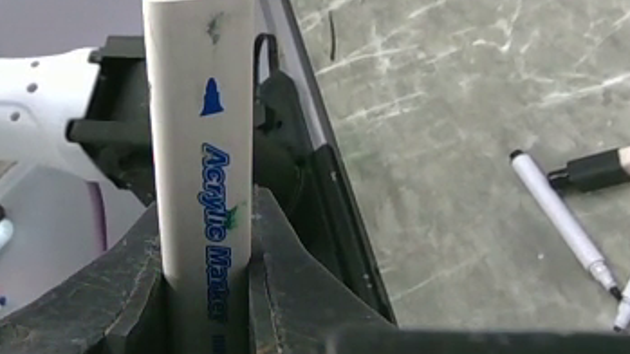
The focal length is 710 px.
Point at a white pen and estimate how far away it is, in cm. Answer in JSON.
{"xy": [526, 167], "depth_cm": 34.2}
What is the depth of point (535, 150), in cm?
35.2
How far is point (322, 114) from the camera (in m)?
0.48
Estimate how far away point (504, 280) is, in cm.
33.3
